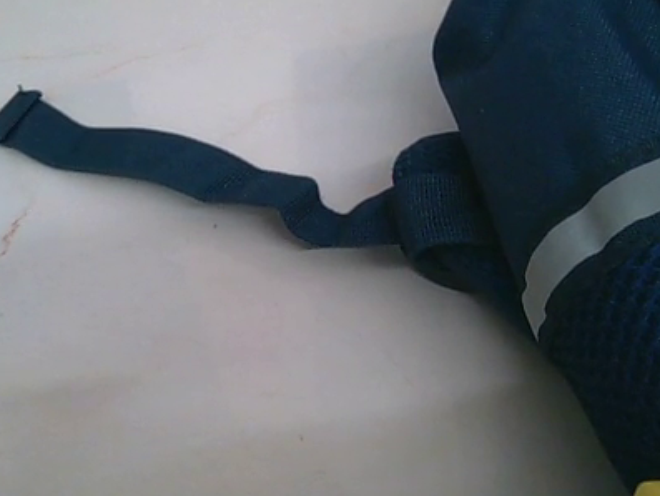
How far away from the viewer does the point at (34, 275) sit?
Maybe 7.7 in.
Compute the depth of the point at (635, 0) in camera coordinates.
Estimated at 6.0 in.
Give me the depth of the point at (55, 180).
That's 8.8 in.
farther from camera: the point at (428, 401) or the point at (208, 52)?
the point at (208, 52)
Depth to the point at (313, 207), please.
Close to 8.1 in.
